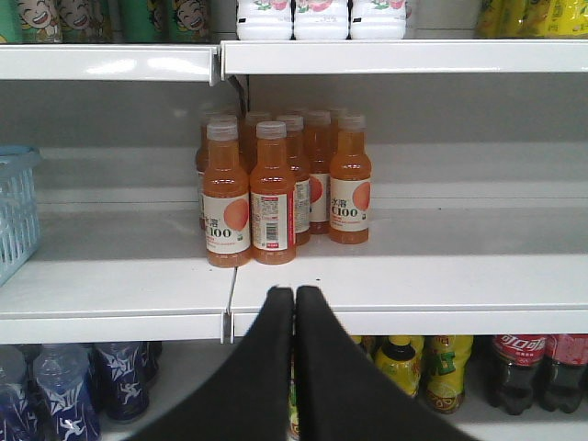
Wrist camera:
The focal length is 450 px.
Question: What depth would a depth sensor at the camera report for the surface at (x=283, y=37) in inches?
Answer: 20.5 in.

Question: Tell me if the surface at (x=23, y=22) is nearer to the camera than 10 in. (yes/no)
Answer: No.

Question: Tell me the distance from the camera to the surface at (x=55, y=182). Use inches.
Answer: 32.9 in.

